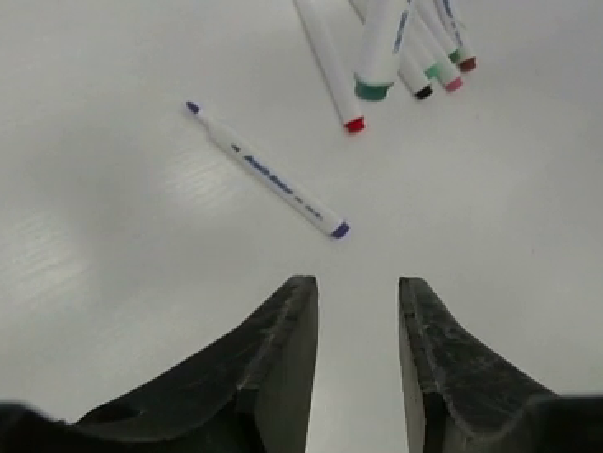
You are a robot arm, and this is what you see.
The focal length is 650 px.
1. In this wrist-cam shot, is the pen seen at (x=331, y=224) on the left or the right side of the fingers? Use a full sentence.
Relative to the gripper, the pen seen at (x=331, y=224) is on the left.
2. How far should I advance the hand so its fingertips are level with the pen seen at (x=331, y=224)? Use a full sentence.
Along the tool axis, the pen seen at (x=331, y=224) sits beyond the tool tip by 0.147 m.
